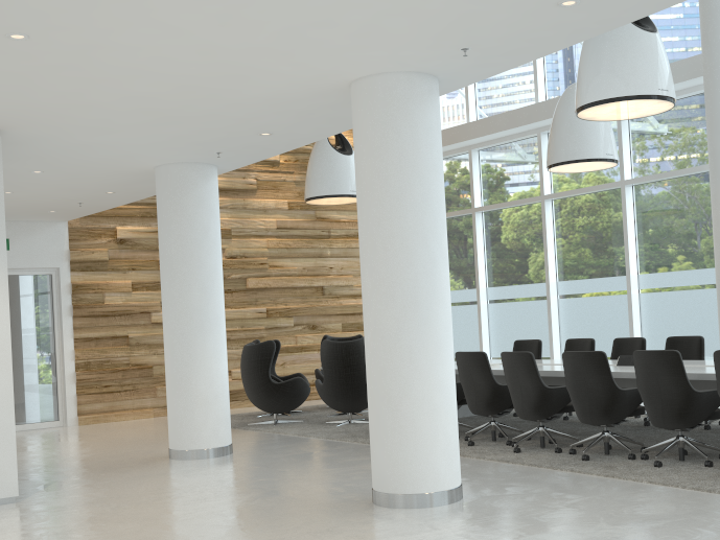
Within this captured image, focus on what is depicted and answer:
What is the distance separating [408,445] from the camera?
6503mm

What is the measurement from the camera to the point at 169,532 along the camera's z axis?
6.20 meters

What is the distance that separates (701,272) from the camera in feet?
41.7

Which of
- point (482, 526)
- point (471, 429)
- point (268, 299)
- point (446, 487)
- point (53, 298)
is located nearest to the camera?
point (482, 526)

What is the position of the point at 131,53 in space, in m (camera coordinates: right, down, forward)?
(-1.43, -1.36, 5.93)

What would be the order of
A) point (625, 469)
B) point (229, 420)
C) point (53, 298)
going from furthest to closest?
1. point (53, 298)
2. point (229, 420)
3. point (625, 469)

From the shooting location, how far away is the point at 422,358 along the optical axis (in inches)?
258

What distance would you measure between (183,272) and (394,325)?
3.81 m

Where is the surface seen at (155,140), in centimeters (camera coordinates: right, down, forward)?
(-187, -118, 861)

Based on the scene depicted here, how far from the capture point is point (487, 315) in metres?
16.1

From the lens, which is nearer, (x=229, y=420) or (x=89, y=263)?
(x=229, y=420)

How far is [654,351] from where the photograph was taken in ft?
24.5

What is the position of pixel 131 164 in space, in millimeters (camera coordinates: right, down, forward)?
(-2373, -1092, 9766)

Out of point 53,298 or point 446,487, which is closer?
point 446,487

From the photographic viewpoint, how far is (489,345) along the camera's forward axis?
1607cm

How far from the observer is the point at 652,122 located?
43.9 feet

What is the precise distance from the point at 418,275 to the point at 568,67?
9157 millimetres

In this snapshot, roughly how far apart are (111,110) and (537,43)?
3369 millimetres

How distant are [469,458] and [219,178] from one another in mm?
8444

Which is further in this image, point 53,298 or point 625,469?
point 53,298

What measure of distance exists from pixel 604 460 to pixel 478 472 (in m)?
1.14

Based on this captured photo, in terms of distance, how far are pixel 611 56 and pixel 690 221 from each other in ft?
18.4

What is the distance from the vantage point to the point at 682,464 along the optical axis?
7.50m
